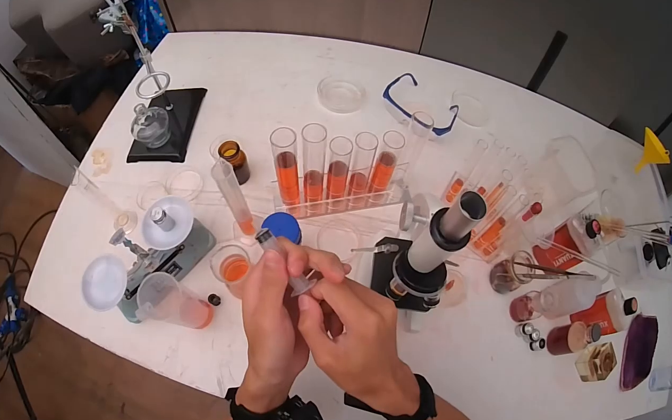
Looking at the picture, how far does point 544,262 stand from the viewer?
489 millimetres

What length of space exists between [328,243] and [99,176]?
0.472 metres

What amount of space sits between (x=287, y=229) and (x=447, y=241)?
0.207 meters

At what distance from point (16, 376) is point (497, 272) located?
158.5cm

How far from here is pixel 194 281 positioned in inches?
17.17

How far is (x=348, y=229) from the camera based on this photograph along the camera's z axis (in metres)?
0.512

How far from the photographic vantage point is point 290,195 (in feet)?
1.541

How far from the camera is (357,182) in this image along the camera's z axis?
0.490 metres

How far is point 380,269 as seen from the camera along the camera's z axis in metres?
0.393

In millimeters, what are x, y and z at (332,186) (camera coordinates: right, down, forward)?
(-4, -34, 476)

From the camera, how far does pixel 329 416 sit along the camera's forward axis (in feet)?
1.186

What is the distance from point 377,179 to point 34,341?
62.15 inches

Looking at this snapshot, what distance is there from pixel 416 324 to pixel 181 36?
0.872 meters

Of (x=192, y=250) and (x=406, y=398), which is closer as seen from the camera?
(x=406, y=398)

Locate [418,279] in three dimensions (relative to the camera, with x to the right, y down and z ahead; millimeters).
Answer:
(86, 70, 323)

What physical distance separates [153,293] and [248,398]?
0.829 ft

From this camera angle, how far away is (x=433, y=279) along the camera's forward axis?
0.322 meters

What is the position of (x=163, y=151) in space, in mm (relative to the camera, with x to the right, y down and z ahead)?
(-323, -115, 549)

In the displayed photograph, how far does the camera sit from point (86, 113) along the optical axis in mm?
970
